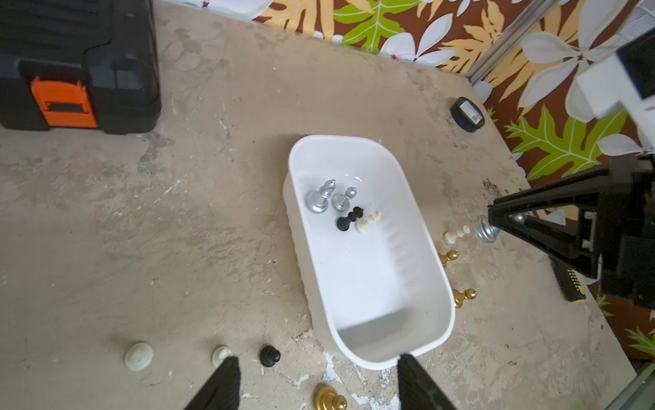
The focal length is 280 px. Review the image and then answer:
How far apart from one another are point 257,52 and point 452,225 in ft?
1.385

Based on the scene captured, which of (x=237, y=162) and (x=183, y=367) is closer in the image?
(x=183, y=367)

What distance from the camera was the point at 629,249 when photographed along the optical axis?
166 millimetres

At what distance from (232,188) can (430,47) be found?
0.637 m

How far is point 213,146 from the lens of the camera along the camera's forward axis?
1.140ft

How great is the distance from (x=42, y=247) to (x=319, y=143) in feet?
0.917

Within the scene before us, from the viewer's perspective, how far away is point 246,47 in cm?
45.6

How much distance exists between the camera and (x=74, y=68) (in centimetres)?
23.5

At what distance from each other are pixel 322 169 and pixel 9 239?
313 mm

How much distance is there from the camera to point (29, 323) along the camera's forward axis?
20.8 centimetres

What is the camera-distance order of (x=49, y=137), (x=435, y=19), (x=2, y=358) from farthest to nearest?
(x=435, y=19) → (x=49, y=137) → (x=2, y=358)

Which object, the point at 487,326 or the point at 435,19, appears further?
the point at 435,19

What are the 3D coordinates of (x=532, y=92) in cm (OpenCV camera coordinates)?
(52.1, -26.7, 72.4)

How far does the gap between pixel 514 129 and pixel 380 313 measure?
0.685m

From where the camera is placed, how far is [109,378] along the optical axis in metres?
0.214

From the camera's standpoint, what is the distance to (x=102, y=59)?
0.247 meters

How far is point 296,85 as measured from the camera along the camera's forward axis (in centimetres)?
46.8

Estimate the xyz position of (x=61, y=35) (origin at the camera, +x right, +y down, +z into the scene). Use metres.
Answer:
(-0.232, -0.138, 0.241)

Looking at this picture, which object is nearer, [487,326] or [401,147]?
[487,326]

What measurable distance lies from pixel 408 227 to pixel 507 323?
235 mm

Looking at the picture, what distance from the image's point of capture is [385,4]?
0.580 meters

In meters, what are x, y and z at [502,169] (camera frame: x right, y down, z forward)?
(0.396, -0.075, 0.642)

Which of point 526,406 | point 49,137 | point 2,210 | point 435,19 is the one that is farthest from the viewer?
point 435,19
